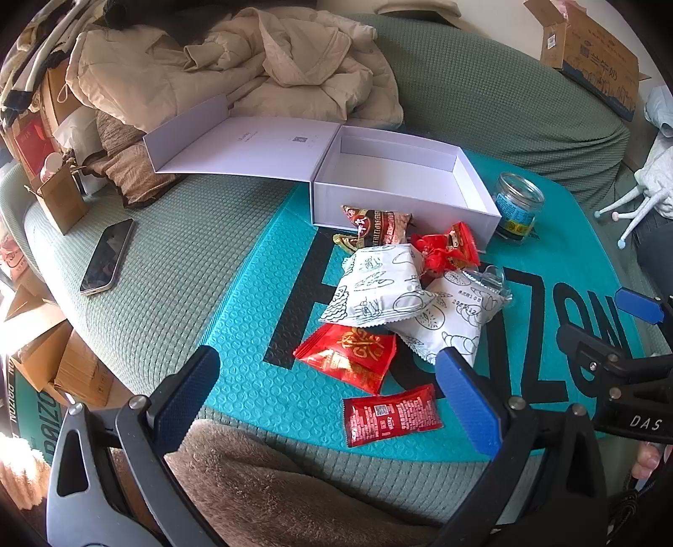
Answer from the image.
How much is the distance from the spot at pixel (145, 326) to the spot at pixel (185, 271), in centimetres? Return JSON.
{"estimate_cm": 7.9}
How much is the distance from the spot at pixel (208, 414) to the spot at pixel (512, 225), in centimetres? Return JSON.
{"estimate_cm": 39.8}
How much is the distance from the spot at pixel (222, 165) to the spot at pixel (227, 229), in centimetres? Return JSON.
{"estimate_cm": 8.1}
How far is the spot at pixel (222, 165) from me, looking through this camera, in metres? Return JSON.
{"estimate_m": 0.280}
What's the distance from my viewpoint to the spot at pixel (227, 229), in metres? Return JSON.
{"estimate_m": 0.307}
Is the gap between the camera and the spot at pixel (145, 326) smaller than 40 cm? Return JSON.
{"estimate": true}
